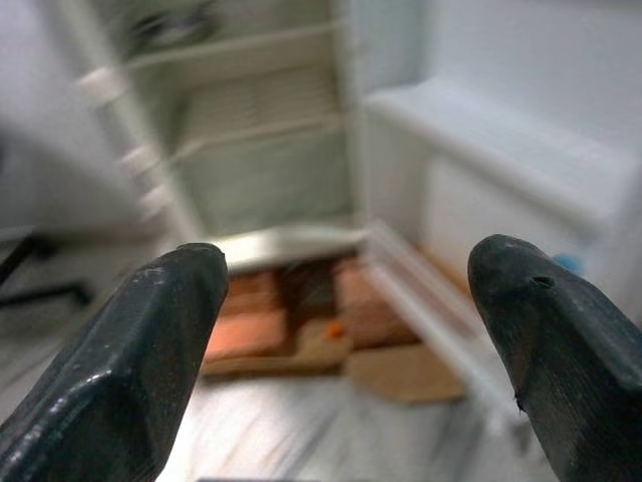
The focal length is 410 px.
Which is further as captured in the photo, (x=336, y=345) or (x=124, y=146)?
(x=336, y=345)

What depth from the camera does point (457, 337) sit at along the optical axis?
23.47 inches

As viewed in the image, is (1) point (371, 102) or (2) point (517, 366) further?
(1) point (371, 102)

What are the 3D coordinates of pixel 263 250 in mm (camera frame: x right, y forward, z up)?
(-135, 888, -20)

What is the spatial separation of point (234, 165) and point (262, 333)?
15.48 inches

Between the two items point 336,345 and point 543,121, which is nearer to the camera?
point 543,121

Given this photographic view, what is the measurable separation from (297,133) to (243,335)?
1.577 ft

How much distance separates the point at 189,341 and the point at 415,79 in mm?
513

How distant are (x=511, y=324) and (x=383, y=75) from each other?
1.605 feet

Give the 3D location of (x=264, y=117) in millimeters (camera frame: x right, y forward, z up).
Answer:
(-124, 827, 253)

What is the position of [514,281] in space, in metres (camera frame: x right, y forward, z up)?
(0.038, 0.080, -0.008)

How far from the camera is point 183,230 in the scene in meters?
0.824

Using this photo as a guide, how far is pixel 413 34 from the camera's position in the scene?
0.482 meters

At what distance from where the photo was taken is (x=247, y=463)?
2.653 ft

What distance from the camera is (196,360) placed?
8.4 centimetres

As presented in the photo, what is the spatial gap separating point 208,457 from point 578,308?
916 mm

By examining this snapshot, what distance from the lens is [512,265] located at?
8.4 cm

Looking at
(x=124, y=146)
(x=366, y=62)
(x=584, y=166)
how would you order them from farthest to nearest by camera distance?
1. (x=124, y=146)
2. (x=366, y=62)
3. (x=584, y=166)

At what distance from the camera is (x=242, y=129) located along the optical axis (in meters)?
0.813

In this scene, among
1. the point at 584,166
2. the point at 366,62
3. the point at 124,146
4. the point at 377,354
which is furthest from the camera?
the point at 377,354

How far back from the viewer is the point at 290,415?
0.868 m

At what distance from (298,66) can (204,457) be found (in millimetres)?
877

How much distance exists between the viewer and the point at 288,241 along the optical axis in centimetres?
89.9
